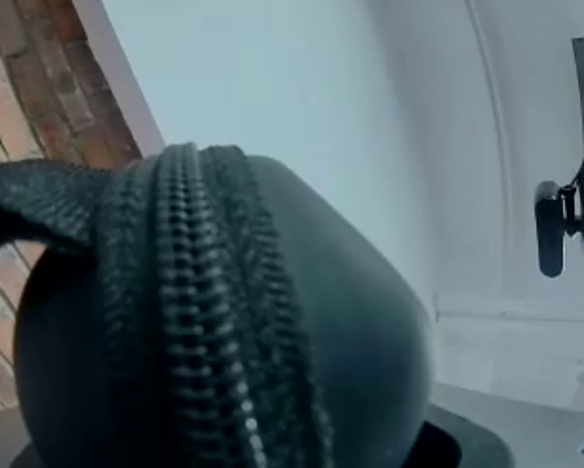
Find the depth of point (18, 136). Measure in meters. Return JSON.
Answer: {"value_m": 0.336}
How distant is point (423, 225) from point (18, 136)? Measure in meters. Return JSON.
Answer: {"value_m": 1.745}
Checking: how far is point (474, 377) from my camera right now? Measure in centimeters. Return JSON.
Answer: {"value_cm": 199.4}
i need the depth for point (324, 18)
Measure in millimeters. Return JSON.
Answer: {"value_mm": 827}
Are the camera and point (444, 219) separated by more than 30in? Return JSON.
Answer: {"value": true}
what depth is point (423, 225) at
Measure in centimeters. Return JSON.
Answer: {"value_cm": 160.4}
